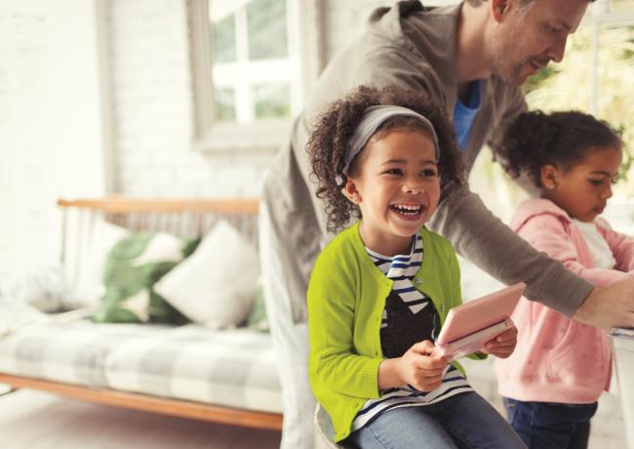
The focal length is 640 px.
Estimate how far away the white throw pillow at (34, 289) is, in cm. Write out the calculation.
Edges: (0, 289), (66, 289)
Actual size ≈ 34.7 cm
Apparent size = 66 − 0 = 66 px
Depth = focal length × actual size / apparent size = 640 × 34.7 / 66 = 336.5 cm
